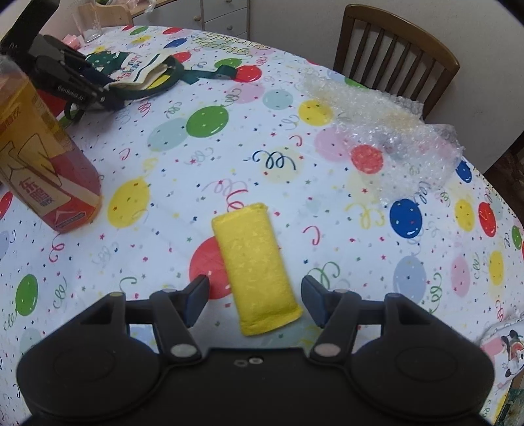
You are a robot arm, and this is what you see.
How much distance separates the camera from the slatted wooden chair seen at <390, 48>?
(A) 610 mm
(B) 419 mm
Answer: (A) 610 mm
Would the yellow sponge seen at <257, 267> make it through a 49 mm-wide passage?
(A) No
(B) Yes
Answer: (B) Yes
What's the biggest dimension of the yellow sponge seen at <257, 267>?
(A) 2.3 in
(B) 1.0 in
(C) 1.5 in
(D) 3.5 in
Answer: (D) 3.5 in
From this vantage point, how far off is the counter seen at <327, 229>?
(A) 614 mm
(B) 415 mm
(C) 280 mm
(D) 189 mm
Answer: (D) 189 mm
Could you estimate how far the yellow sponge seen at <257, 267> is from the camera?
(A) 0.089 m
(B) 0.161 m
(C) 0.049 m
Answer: (B) 0.161 m
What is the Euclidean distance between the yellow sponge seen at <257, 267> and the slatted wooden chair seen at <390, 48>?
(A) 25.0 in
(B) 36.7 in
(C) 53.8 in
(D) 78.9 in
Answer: (B) 36.7 in
